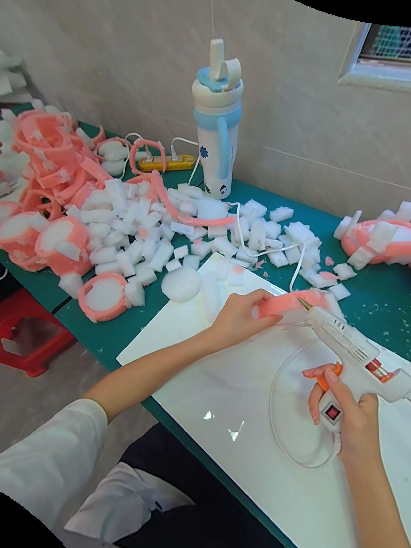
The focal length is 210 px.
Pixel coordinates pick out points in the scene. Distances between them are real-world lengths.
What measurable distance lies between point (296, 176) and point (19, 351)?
1730 mm

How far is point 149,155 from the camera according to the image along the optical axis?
2.183 feet

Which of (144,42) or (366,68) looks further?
(144,42)

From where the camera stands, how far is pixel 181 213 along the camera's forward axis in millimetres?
510

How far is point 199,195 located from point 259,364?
43.6cm

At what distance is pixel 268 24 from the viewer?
18.07 inches

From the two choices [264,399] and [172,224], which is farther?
[172,224]

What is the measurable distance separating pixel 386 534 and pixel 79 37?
149.8 centimetres

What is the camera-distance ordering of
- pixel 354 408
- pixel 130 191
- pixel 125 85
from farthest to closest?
pixel 125 85
pixel 130 191
pixel 354 408

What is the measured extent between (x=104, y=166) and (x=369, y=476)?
0.875 metres

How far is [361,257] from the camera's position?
0.420m

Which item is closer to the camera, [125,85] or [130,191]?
[130,191]

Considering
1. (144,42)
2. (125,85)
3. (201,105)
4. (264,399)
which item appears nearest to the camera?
(264,399)

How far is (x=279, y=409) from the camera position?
0.315 m

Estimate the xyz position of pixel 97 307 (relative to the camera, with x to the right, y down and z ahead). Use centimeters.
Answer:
(-21.4, 6.6, 41.1)

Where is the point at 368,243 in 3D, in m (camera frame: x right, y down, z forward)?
(0.311, -0.058, 0.395)

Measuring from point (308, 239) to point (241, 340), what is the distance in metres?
0.292

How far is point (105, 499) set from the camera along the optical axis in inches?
14.15

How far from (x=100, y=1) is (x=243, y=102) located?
0.571m

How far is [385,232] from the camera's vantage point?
364 mm

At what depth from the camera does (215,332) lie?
30.0 cm

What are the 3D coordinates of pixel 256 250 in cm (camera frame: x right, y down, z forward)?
(11.7, -5.4, 47.3)

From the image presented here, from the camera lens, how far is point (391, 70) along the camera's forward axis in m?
0.424
